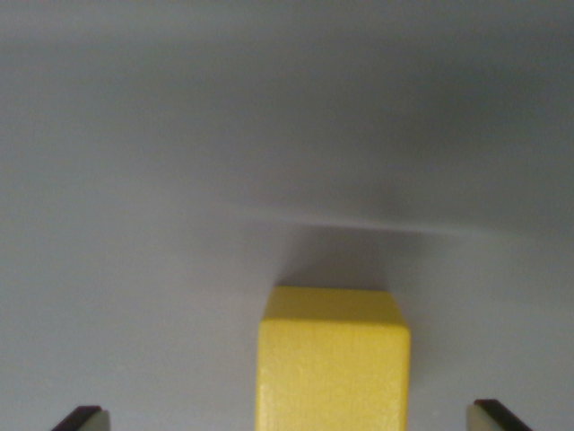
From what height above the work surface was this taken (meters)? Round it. 0.20 meters.
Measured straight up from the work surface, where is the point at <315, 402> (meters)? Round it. 0.04 meters.
